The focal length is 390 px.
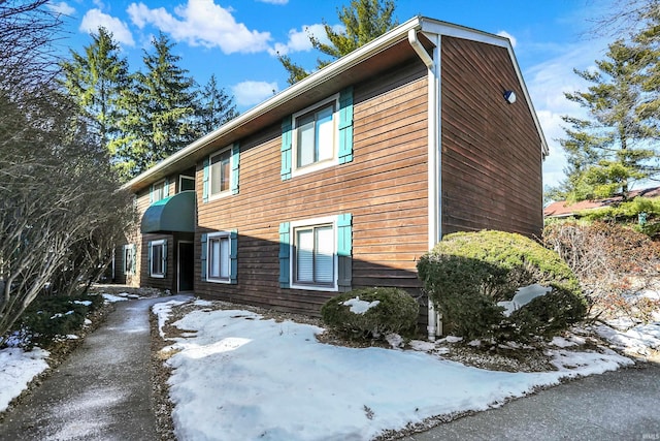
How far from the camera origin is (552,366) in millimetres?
5188

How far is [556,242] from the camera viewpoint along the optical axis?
26.9 feet

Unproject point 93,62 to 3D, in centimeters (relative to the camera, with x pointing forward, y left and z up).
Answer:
(2669, 1621, 1081)

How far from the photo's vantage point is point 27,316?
19.8 feet

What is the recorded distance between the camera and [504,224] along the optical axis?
9156 millimetres

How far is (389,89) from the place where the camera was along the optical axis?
735 centimetres

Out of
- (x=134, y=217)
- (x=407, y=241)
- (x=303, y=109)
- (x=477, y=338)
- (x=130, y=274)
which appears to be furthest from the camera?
(x=130, y=274)

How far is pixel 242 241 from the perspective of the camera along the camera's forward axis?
10781mm

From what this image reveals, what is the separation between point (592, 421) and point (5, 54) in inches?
228

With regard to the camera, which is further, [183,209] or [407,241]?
[183,209]

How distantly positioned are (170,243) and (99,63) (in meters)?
19.3

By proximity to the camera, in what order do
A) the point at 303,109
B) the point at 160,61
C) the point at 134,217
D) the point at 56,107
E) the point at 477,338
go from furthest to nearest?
the point at 160,61, the point at 134,217, the point at 303,109, the point at 477,338, the point at 56,107

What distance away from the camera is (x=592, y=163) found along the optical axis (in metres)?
20.4

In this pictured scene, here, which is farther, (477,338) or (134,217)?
(134,217)

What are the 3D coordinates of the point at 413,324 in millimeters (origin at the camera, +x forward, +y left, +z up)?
(6145, -1309, -1642)

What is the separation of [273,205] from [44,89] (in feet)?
20.5

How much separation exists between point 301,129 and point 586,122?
18.7 m

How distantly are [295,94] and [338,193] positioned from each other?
7.82ft

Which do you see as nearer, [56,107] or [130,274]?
[56,107]

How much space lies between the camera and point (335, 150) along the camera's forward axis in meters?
8.20

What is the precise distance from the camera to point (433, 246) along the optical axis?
20.8 ft

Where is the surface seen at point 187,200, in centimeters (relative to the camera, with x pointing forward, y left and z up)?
(1334, 489, 67)

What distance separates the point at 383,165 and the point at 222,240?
653 cm
